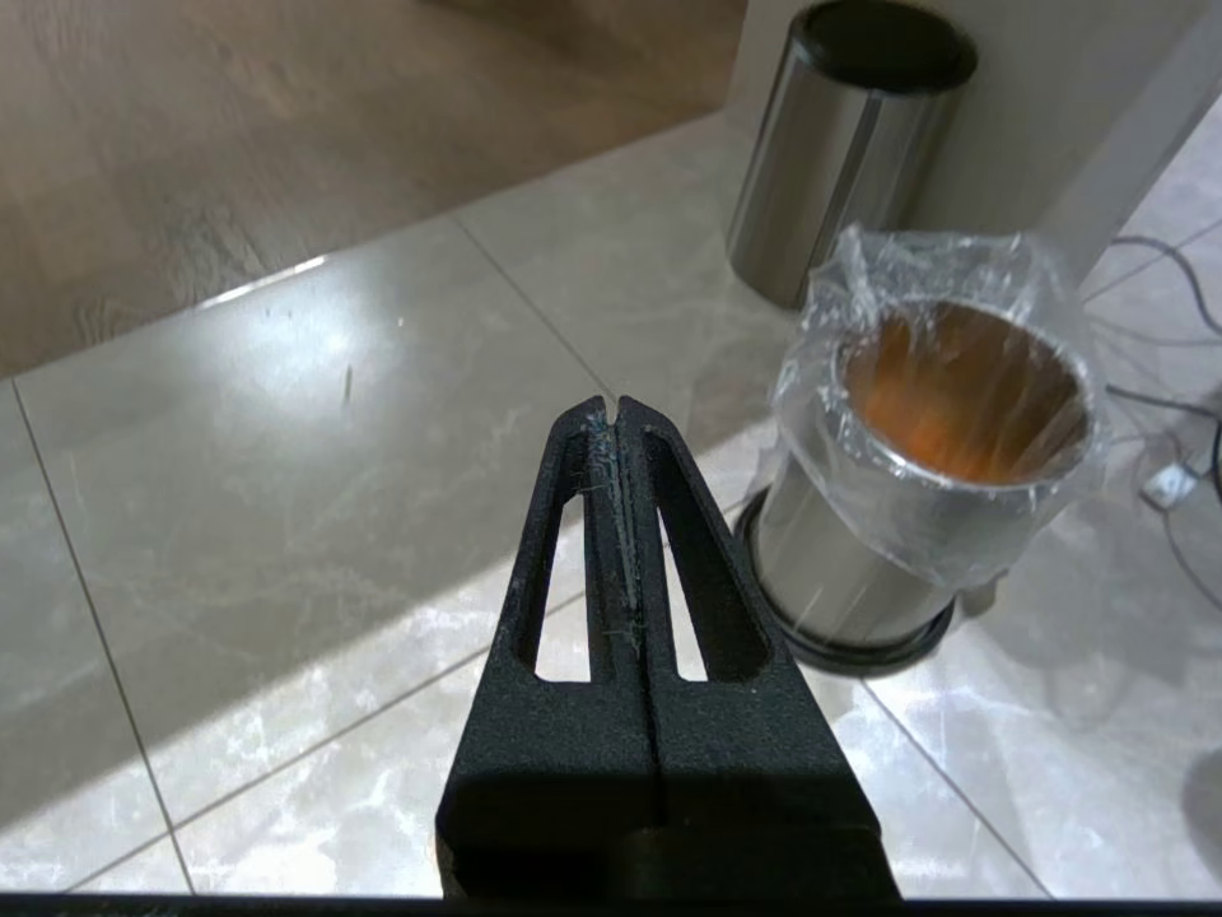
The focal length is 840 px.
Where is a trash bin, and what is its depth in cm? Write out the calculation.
Location: (876, 55)
Endpoints: (764, 118), (914, 185)
Size in the image = √((914 - 764)² + (185 - 118)²) = 164 px
True size ≈ 19.1 cm
Distance = focal length · true size / size in the image = 840 · 19.1 / 164 = 97.8 cm
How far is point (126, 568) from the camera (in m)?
0.87
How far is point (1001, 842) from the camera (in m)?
0.73
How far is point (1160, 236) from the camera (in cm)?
121.9
